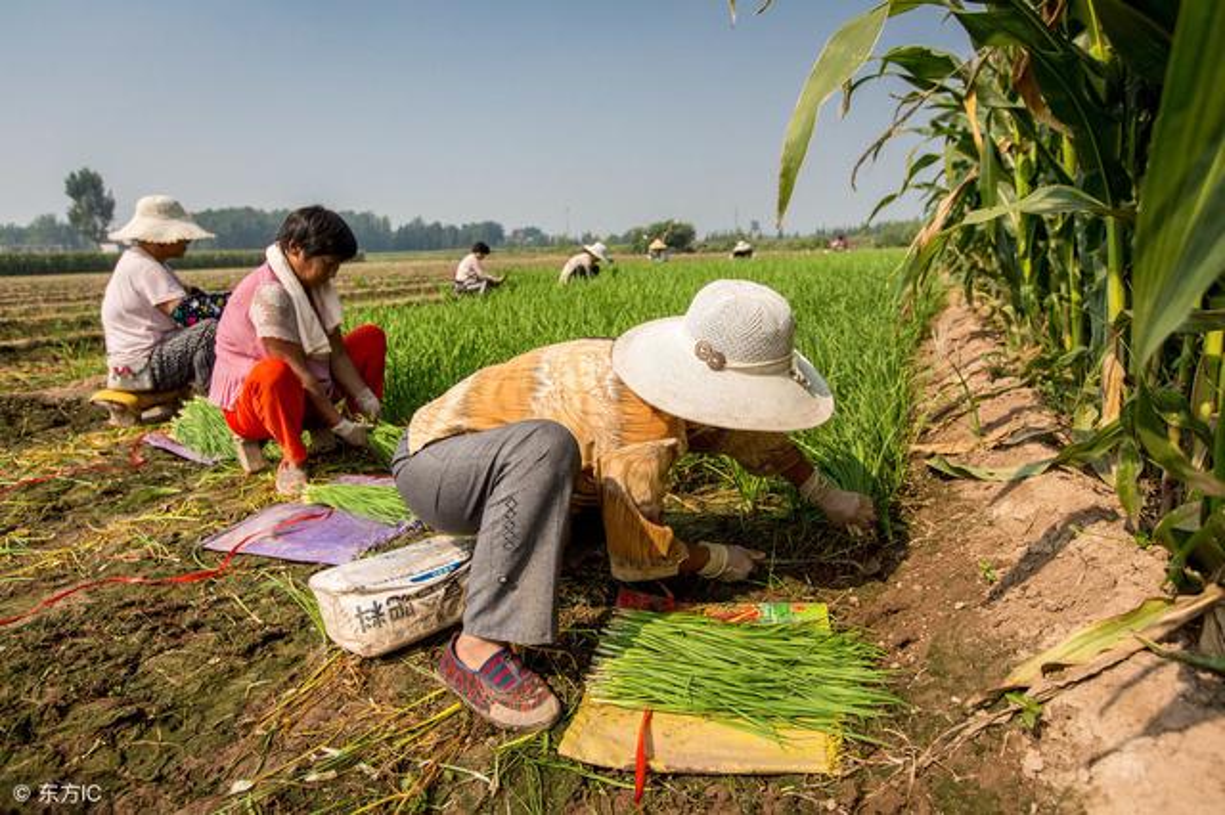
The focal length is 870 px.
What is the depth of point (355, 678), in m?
1.487
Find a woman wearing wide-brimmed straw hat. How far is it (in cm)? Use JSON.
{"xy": [607, 465], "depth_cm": 142.0}
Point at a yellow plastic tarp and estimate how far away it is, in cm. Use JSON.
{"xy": [699, 731], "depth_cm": 129.8}
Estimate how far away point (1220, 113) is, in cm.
69.2
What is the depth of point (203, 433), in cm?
279.2
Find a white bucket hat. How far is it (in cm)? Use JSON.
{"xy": [726, 362], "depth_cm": 135.5}
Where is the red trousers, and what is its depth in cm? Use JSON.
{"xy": [289, 398], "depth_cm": 239.9}
